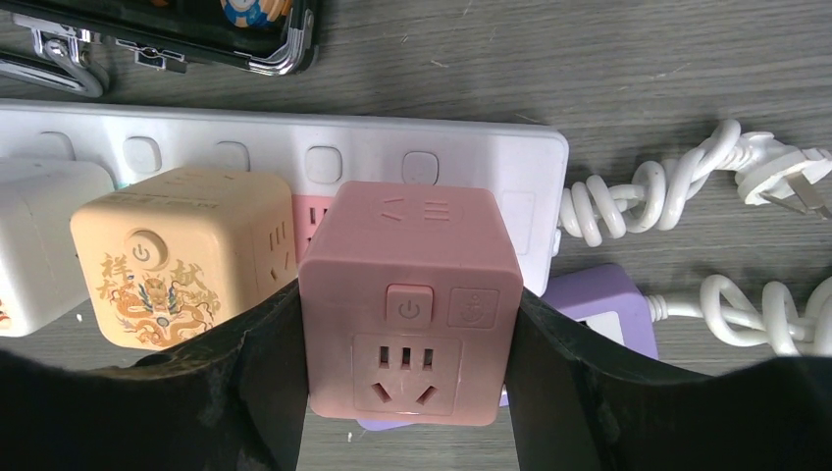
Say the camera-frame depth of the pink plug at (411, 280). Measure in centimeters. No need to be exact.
Close to 11cm.

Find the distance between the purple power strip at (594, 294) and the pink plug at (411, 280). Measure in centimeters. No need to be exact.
Around 13cm, point to point.

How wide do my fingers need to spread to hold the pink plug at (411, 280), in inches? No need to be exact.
My estimate is 2in.

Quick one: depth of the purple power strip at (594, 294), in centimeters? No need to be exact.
About 20cm from the camera.

